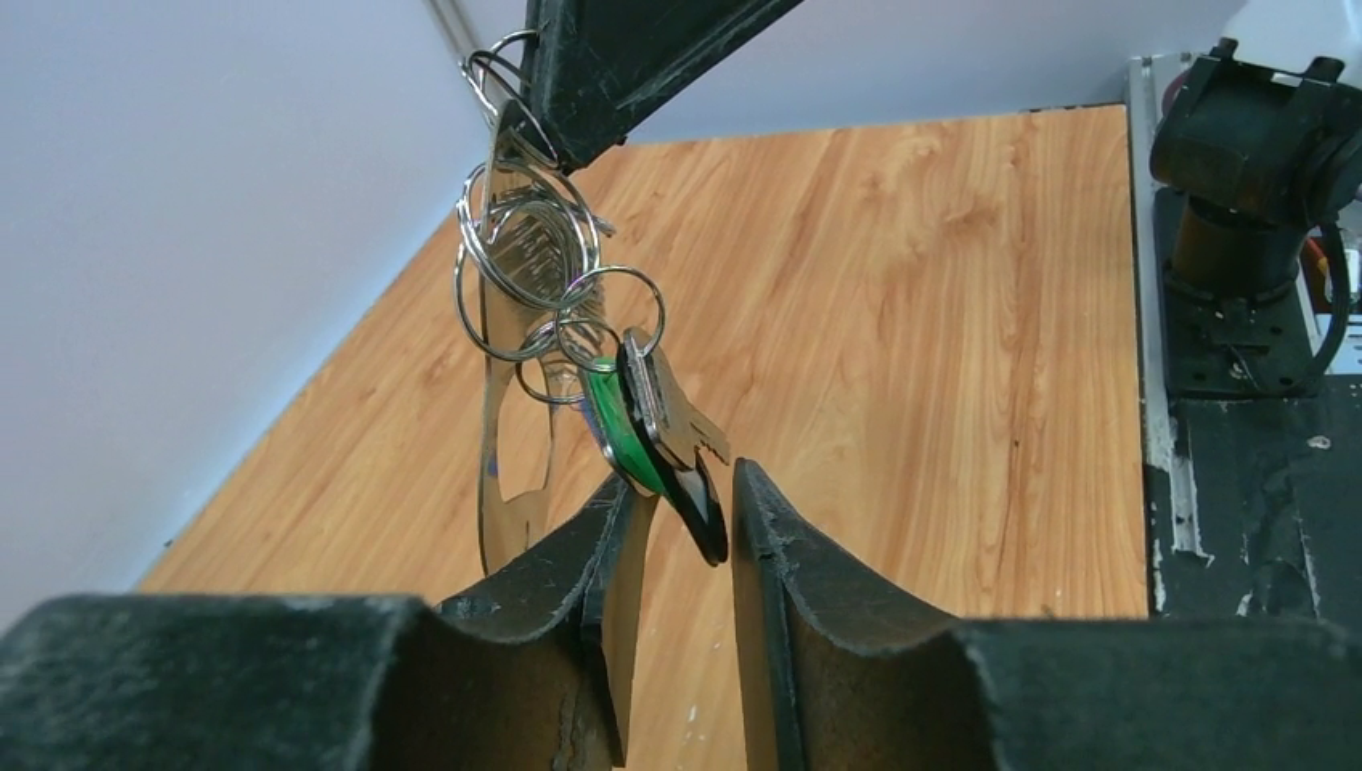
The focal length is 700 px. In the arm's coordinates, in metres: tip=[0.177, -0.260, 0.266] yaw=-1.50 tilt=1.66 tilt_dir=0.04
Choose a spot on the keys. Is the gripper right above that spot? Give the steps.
Keys: at (643, 410)
Where the gripper would land: (687, 472)
Error right in the picture ~ -0.001 m
Error up in the picture ~ 0.000 m
Picture right, in the arm's axes = (cos(yaw), sin(yaw)) = (cos(-1.50), sin(-1.50)) = (0.071, -0.997)
Picture up, in the arm's axes = (-sin(yaw), cos(yaw)) = (0.997, 0.071)
Move = error right * picture right + error up * picture up = -0.001 * (0.071, -0.997) + 0.000 * (0.997, 0.071) = (0.000, 0.001) m
Target = tip + move = (0.177, -0.260) + (0.000, 0.001) = (0.177, -0.259) m
Distance to move = sqrt(0.000**2 + 0.001**2) = 0.001 m
Lined up (within 0.02 m)? 0.001 < 0.02, so yes
